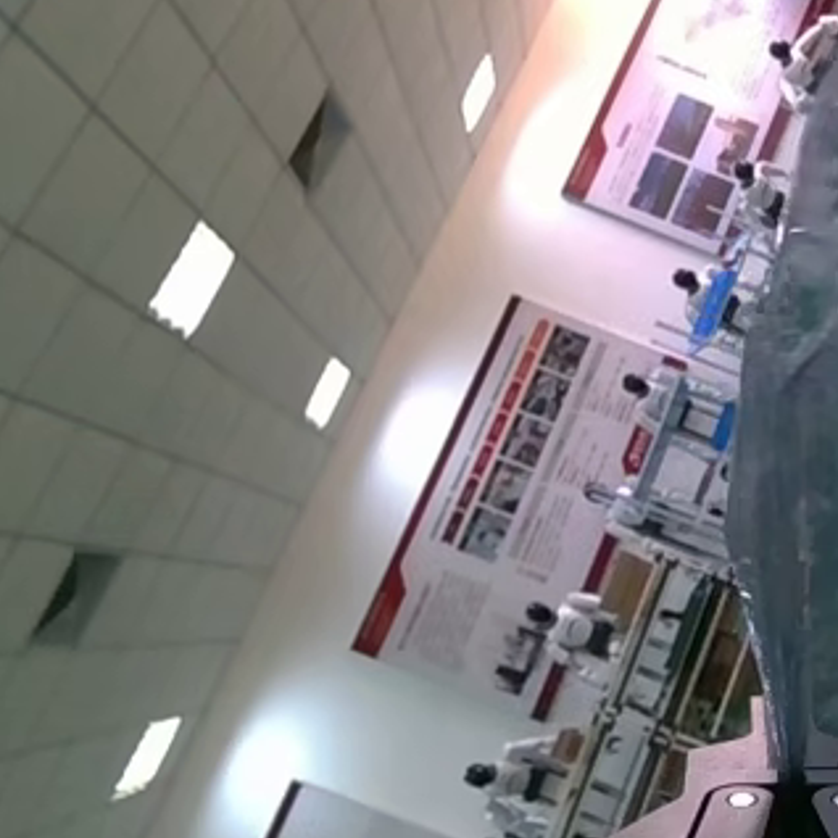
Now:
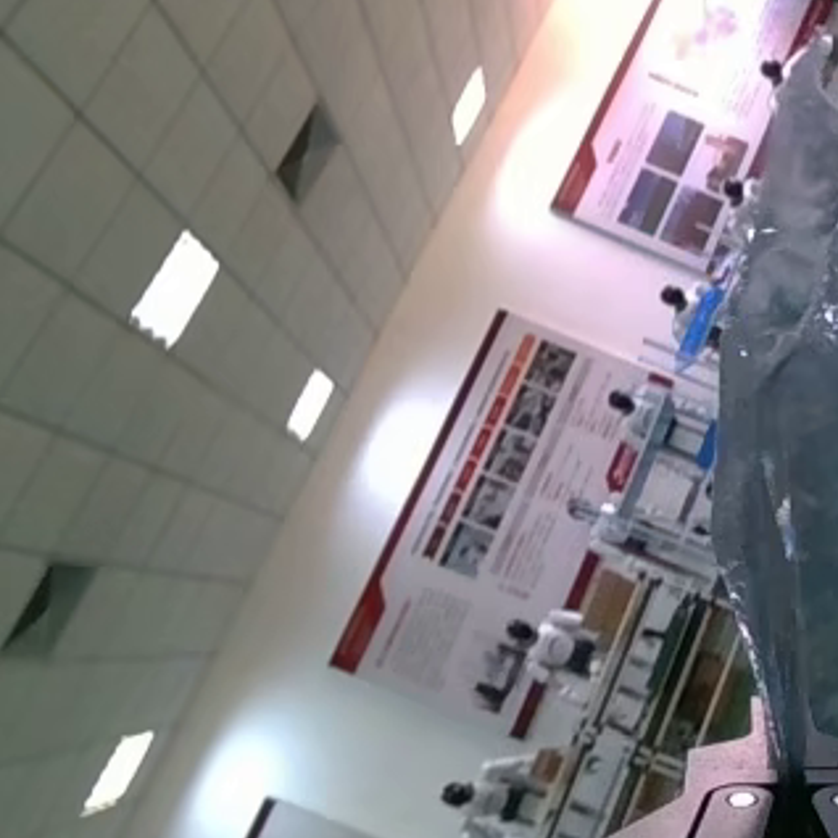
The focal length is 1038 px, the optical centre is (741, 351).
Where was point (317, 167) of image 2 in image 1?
[329, 156]
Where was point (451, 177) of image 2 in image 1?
[463, 164]
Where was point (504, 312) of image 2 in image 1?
[518, 297]
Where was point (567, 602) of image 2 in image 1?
[585, 584]
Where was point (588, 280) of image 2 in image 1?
[601, 265]
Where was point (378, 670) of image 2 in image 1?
[399, 654]
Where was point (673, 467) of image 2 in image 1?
[688, 450]
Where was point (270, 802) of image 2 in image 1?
[296, 785]
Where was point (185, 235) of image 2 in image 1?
[201, 226]
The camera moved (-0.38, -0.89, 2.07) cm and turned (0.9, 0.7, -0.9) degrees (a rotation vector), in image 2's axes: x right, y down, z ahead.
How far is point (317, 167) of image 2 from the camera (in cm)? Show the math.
Same point in image 1: (329, 156)
Lens distortion: small
Corrected for the turn = (329, 156) rotated by (-0.9, -0.7, 0.9) degrees = (318, 165)
Shift in y = 165 - 167 = -2 px, too small to triangulate
Estimated depth: about 630.0 cm
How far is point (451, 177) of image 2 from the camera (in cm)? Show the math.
Same point in image 1: (463, 164)
Lens distortion: small
Corrected for the turn = (463, 164) rotated by (-0.9, -0.7, 0.9) degrees = (453, 176)
Shift in x = 453 - 451 = 2 px, too small to triangulate
Estimated depth: about 848.5 cm
